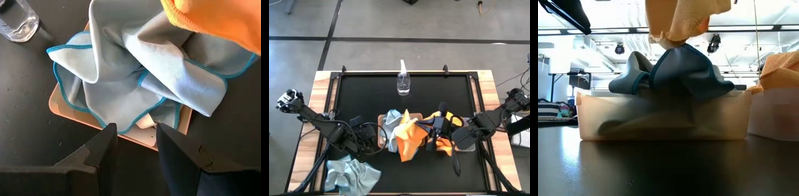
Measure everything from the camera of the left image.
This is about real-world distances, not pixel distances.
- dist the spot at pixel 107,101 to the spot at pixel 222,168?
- The distance of the spot at pixel 107,101 from the spot at pixel 222,168 is about 16.5 cm.
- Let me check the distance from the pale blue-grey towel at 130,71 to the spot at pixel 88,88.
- The vector from the pale blue-grey towel at 130,71 to the spot at pixel 88,88 has a length of 5.4 cm.
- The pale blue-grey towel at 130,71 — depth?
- The range from the camera to the pale blue-grey towel at 130,71 is 19.8 cm.
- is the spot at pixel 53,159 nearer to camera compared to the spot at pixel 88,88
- no
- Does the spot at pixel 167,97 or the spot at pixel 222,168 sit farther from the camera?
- Comparing the spot at pixel 167,97 with the spot at pixel 222,168, the object at greater depth is the spot at pixel 167,97.
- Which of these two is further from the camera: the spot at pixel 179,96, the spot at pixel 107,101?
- Between the spot at pixel 179,96 and the spot at pixel 107,101, the greater distance from the camera belongs to the spot at pixel 107,101.
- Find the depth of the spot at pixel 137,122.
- The distance between the lens and the spot at pixel 137,122 is 20.7 cm.
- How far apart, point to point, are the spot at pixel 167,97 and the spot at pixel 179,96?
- The estimated distance from the spot at pixel 179,96 to the spot at pixel 167,97 is 1.4 cm.
